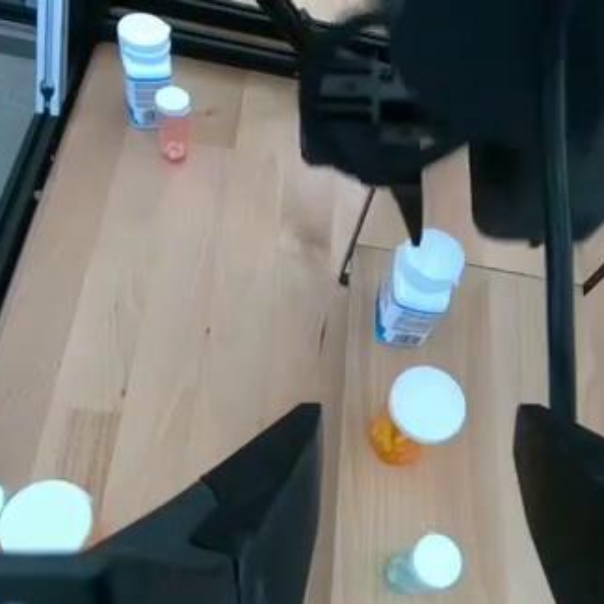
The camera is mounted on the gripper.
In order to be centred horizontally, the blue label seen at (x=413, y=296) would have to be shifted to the left.
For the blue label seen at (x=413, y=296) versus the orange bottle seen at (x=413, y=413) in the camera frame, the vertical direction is up.
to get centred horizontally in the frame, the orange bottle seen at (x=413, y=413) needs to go left.
